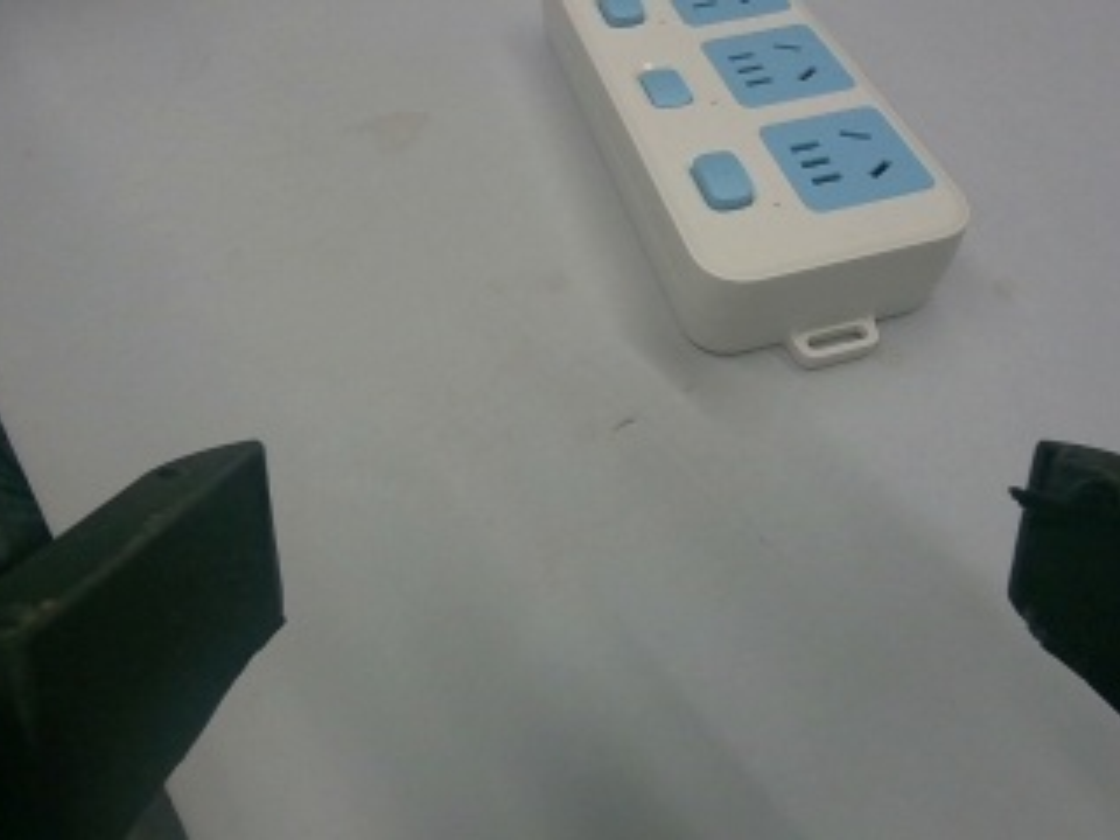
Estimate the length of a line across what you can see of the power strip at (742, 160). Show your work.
Actual size ~ 7.2 cm
Opposite edges: (632, 212), (880, 97)
Size in pixels = sqrt((880 - 632)**2 + (212 - 97)**2) = 273 px
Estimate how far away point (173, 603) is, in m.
0.071
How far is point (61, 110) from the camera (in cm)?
26.2
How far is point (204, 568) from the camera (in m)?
0.075
